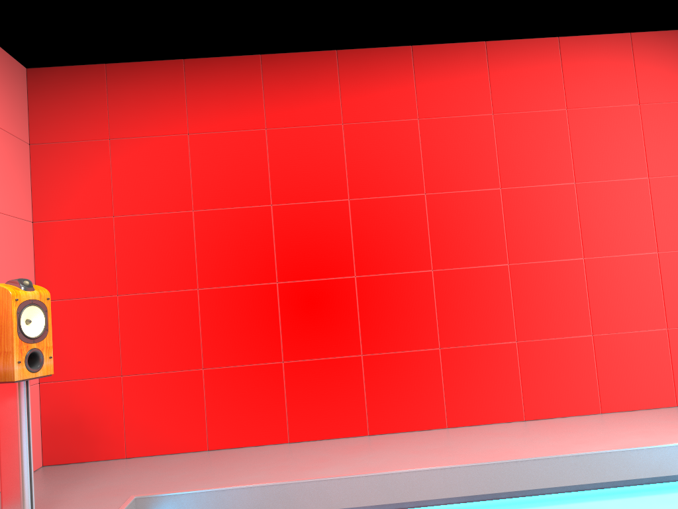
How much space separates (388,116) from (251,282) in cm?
140

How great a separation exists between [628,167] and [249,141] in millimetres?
2511

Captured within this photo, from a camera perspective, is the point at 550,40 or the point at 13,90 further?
the point at 550,40

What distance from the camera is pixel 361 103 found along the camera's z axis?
385cm

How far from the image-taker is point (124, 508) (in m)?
2.65

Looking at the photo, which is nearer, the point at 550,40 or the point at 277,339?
the point at 277,339

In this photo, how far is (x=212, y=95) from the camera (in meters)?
3.81

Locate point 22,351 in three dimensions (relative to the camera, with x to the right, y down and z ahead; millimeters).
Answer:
(-1278, 392, 2373)

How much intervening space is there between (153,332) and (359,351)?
1.30m

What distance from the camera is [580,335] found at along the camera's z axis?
149 inches

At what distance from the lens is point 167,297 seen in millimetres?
3690

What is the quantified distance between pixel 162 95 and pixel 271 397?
206 centimetres

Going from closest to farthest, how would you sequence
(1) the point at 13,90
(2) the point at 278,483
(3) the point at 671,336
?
(2) the point at 278,483
(1) the point at 13,90
(3) the point at 671,336

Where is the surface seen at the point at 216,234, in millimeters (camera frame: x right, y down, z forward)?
(-777, -128, 3736)

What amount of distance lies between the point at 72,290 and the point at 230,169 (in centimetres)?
124

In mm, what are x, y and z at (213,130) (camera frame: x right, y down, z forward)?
(-810, -797, 3790)

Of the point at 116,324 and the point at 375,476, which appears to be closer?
the point at 375,476

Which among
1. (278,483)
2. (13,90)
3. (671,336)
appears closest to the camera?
(278,483)

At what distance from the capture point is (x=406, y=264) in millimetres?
3778

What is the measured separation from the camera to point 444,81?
3888mm

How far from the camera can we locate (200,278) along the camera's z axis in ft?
12.2

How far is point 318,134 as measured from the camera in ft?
12.5

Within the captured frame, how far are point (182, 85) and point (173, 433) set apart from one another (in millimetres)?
2209
